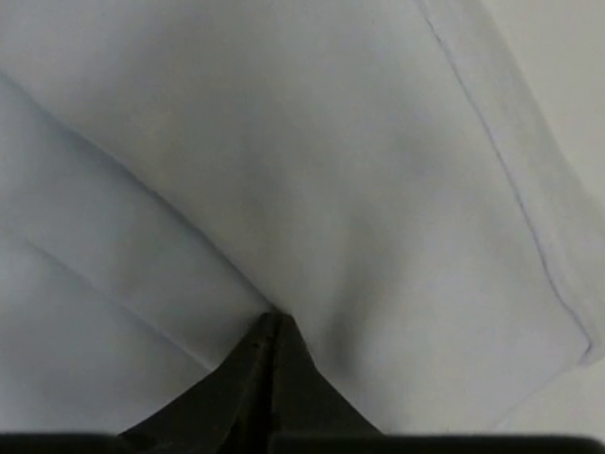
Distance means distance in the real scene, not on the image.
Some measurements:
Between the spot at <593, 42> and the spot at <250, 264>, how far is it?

Approximately 10.2 centimeters.

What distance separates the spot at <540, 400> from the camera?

The spot at <540, 400> sits about 19.8 centimeters away.

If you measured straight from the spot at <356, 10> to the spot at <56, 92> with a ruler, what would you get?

approx 6.2 centimeters

